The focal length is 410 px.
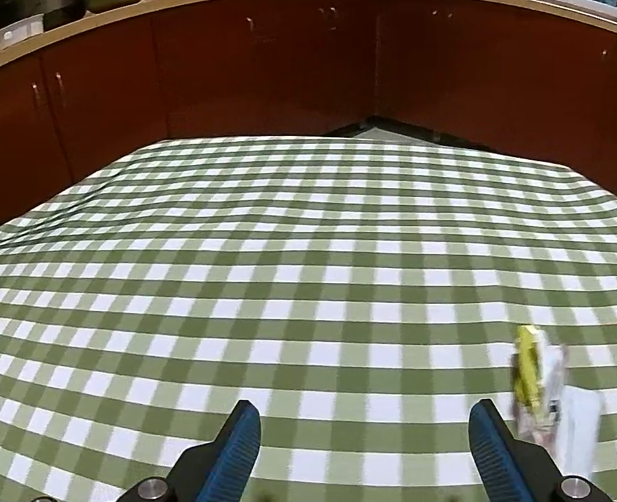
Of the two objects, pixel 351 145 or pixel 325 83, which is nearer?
pixel 351 145

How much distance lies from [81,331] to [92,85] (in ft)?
3.34

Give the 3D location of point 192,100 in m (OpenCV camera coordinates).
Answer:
(-0.383, -0.490, 1.230)

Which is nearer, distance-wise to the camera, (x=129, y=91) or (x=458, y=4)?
(x=129, y=91)

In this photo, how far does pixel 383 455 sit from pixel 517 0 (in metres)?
1.72

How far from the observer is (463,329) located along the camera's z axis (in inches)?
7.67

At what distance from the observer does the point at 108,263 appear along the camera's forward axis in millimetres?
271

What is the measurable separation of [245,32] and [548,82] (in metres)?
1.15

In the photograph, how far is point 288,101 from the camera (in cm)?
153.3

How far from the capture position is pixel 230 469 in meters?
0.09

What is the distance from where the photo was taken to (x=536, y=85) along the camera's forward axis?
54.03 inches

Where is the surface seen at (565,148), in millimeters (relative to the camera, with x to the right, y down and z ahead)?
(1033, -465, 1420)

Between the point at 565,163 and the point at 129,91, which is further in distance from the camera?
the point at 565,163

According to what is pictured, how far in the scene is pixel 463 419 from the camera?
0.15m

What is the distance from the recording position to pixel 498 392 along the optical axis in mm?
162

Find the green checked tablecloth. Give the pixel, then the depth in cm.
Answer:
(267, 290), 23.3 cm

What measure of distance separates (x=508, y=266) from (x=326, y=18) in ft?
5.20

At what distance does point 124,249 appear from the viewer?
0.920 feet
